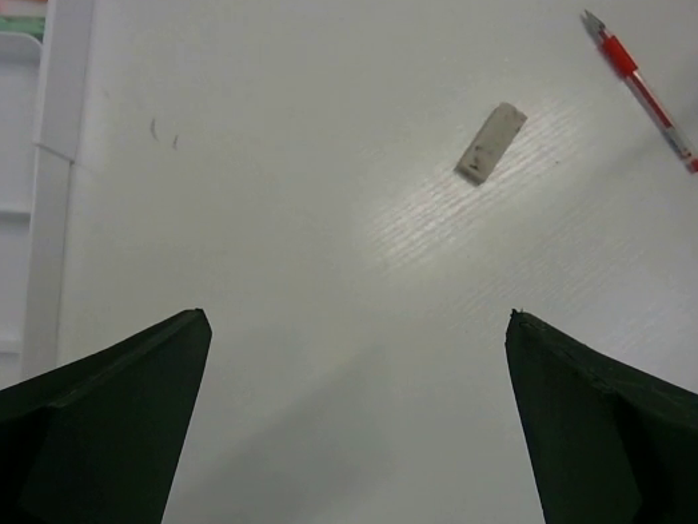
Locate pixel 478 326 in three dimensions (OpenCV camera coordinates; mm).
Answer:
(86, 43, 345)

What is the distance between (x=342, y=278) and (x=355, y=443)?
0.349ft

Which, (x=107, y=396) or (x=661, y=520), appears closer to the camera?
(x=661, y=520)

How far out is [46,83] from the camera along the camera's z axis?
0.305m

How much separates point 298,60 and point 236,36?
4.4 cm

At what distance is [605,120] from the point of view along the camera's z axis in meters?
0.356

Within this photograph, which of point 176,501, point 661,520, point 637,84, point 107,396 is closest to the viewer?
point 661,520

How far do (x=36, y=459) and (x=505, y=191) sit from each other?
0.322 metres

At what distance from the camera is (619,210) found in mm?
352

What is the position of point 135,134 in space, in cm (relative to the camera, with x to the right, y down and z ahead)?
(-13.9, -8.3, 34.7)

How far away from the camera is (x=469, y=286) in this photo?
13.64 inches

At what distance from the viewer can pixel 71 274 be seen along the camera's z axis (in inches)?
13.40

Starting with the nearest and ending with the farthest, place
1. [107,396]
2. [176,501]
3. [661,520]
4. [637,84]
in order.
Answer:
1. [661,520]
2. [107,396]
3. [176,501]
4. [637,84]

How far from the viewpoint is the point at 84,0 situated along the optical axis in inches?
13.30

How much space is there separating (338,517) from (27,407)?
0.960ft

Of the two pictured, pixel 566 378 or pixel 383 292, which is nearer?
pixel 566 378

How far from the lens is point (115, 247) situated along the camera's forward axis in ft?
1.123

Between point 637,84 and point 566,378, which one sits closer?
point 566,378

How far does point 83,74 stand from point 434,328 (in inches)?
11.11

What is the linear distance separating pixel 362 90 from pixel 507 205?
126 mm

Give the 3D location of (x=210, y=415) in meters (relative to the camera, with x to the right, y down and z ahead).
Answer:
(-0.088, 0.097, 0.337)

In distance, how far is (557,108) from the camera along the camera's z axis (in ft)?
1.165

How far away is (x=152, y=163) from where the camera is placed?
1.136 ft
